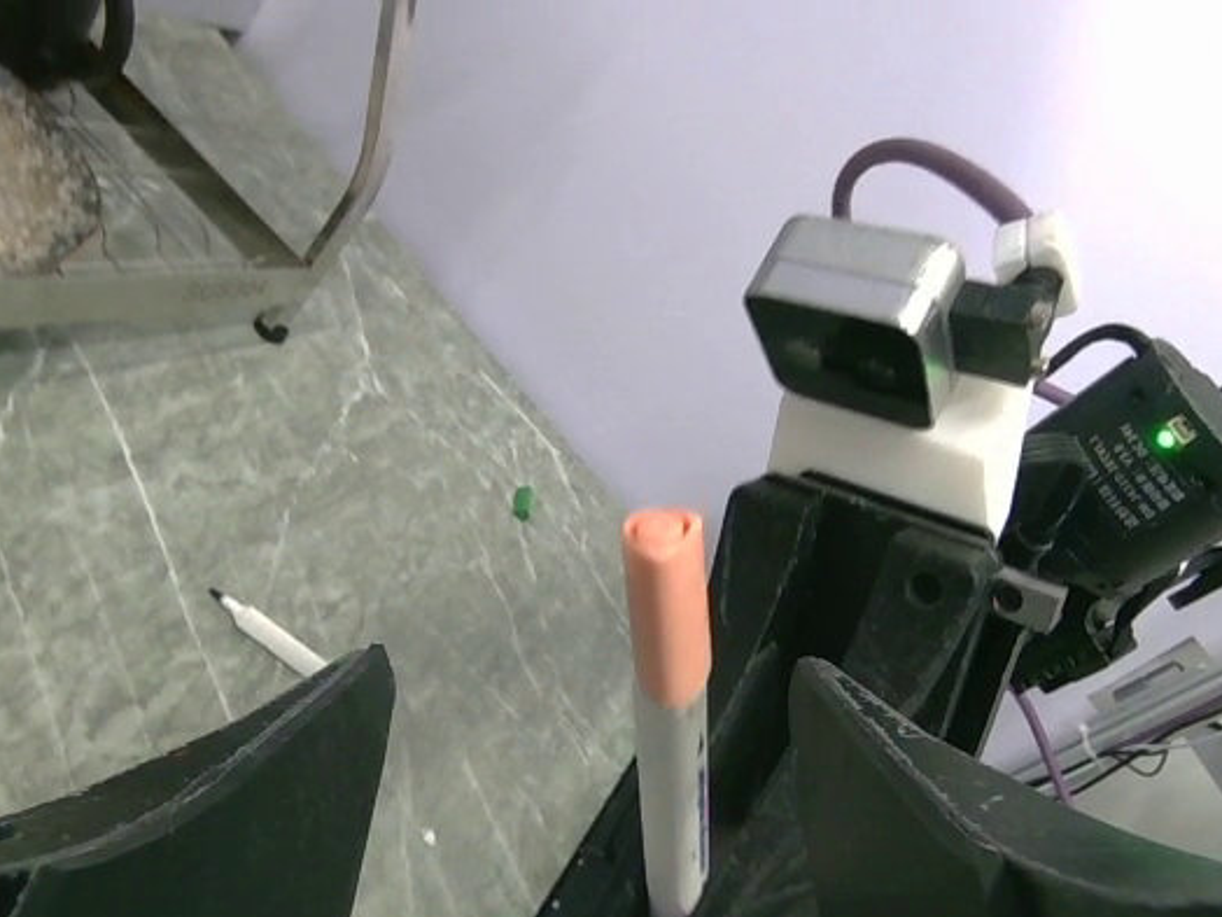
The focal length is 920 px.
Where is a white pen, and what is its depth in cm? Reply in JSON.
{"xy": [663, 537], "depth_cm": 12.7}
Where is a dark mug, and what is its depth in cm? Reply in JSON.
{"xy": [36, 36], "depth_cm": 50.7}
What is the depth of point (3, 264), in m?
0.409
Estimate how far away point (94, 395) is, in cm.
48.2
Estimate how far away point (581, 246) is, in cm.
82.1
